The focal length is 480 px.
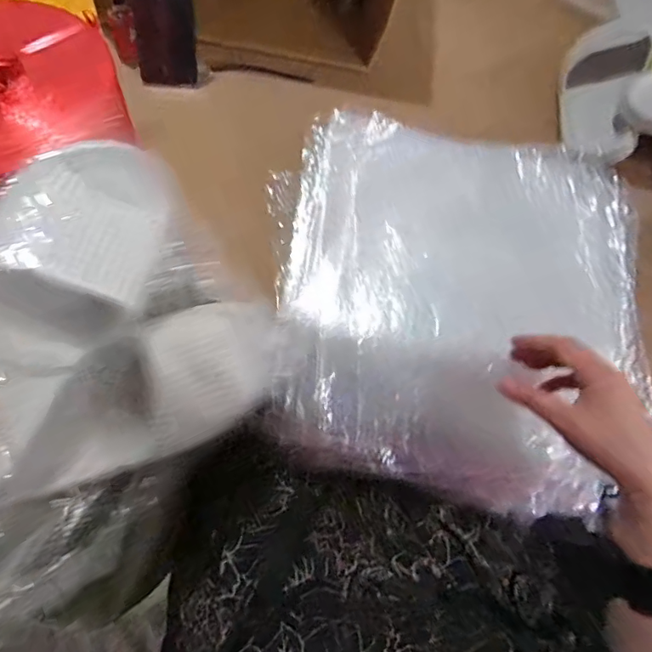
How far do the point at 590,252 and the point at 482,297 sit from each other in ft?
0.471

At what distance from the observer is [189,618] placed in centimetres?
47.9

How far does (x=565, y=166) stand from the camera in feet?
2.003

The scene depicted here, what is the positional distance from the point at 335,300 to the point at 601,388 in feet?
0.788

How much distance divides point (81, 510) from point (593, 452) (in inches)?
22.22

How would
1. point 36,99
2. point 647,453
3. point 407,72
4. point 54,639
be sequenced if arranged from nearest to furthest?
1. point 647,453
2. point 36,99
3. point 54,639
4. point 407,72

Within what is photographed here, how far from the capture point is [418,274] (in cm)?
53.5

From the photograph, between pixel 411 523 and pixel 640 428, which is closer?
pixel 640 428

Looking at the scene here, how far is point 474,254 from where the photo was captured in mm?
550

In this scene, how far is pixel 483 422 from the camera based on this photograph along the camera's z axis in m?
0.516

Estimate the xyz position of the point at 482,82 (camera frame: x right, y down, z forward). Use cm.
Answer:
(26.1, -41.3, 84.8)

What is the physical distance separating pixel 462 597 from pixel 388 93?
2.083 feet

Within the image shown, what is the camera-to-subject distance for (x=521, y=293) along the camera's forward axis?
1.775 feet

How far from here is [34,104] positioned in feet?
1.470

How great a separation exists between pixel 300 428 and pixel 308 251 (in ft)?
0.617

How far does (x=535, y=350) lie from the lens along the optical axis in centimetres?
47.2

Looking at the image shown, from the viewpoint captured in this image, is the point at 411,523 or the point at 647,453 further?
the point at 411,523

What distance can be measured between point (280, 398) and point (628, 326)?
1.229ft

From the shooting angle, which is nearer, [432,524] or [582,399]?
[582,399]

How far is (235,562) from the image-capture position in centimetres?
48.6

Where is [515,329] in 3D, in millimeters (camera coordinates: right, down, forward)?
(193, 3, 526)

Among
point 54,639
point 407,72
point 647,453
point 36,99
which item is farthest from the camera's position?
point 407,72

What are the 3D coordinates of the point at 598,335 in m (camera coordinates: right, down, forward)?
(0.280, 0.009, 0.537)
